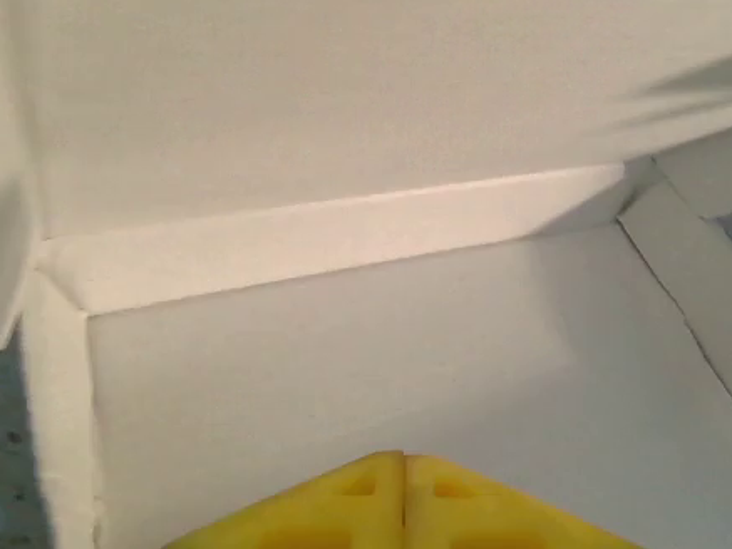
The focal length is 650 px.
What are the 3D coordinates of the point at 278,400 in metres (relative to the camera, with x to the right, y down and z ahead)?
(-0.025, 0.036, 0.188)

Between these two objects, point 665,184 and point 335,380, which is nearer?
point 335,380

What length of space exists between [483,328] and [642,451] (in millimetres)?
63

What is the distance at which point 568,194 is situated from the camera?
0.21 m

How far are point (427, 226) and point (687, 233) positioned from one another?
93 mm

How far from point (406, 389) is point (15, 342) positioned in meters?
0.11

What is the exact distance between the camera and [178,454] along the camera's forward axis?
175mm

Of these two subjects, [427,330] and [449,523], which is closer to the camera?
[449,523]

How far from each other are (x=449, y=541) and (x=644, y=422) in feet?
0.53

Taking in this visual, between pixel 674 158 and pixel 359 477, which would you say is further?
pixel 674 158

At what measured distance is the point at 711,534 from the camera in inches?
7.60

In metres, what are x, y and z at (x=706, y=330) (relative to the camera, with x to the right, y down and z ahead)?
(0.119, 0.020, 0.223)

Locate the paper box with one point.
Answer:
(412, 104)

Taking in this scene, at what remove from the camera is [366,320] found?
20.4 centimetres

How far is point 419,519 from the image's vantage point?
72mm

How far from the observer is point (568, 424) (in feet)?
0.66

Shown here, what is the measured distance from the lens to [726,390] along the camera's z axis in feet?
0.72

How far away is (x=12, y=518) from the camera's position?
16.0cm
